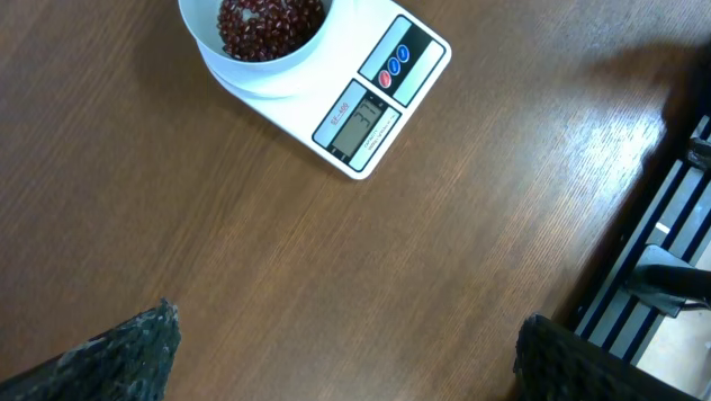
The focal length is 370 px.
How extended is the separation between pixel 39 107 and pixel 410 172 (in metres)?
0.374

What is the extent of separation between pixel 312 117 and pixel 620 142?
0.292 m

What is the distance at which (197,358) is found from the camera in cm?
34.3

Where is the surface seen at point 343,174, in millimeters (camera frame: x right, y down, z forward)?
(-11, -25, 350)

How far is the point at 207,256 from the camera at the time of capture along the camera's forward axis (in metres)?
0.348

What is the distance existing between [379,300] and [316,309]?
60 millimetres

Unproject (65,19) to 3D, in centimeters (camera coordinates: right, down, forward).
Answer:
(-29.3, -18.3, 36.6)

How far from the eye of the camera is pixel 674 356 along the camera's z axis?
1.088ft

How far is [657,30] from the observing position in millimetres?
350

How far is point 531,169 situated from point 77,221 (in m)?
0.443

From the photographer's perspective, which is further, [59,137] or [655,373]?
[59,137]

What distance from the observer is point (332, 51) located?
32.3cm

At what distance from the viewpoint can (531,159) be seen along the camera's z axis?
346 mm

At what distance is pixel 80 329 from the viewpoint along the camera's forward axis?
0.347 meters

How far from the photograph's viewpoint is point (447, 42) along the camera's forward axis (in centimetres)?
35.4

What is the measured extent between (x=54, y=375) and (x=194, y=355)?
0.324 m

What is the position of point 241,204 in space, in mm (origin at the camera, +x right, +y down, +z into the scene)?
(-110, 4, 350)

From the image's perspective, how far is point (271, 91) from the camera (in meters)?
0.319

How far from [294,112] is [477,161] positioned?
177mm
